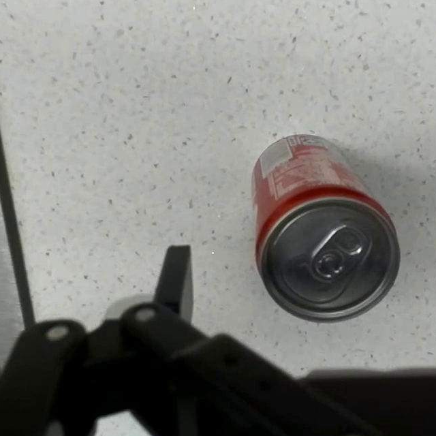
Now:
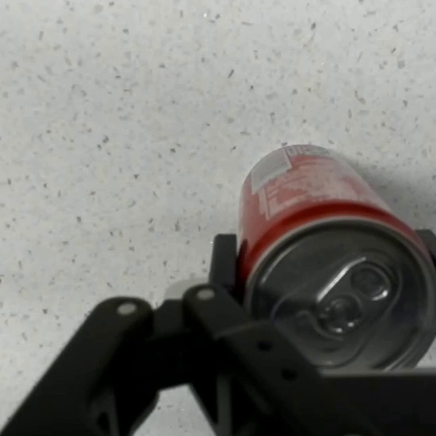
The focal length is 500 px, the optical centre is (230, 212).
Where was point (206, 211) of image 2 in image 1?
[214, 191]
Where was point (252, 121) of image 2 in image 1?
[248, 117]
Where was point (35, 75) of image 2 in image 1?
[70, 87]
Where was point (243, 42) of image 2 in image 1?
[238, 54]
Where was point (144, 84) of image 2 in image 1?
[159, 91]
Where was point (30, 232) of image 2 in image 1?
[71, 214]
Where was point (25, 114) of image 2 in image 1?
[64, 119]
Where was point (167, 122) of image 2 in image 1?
[179, 121]
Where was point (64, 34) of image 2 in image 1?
[93, 53]
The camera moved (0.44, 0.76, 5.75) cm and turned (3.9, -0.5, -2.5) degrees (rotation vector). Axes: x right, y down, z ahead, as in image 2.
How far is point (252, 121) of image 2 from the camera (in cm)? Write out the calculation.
In image 1: (248, 117)
Lens distortion: small
Without the rotation = (248, 117) rotated by (-3.9, 0.5, 2.5) degrees = (256, 153)
Shift in y = 153 - 121 = 32 px
Pixels from centre = 153 - 212 = -59 px
Depth = (focal length * move down - pixels from centre * move ahead) / shift = (500 * 0.76 - (-59) * 5.75) / 32 = (380 - (-339.25)) / 32 = 719.25 / 32 = 22.5 cm
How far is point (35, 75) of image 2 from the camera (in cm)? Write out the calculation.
In image 1: (70, 87)
Lens distortion: small
Without the rotation = (70, 87) rotated by (-3.9, 0.5, 2.5) degrees = (82, 116)
Shift in x = 82 - 35 = 47 px
Pixels from centre = 82 - 230 = -148 px
Depth = (focal length * move right - pixels from centre * move ahead) / shift = (500 * 0.44 - (-148) * 5.75) / 47 = (220 - (-851)) / 47 = 1071 / 47 = 22.8 cm
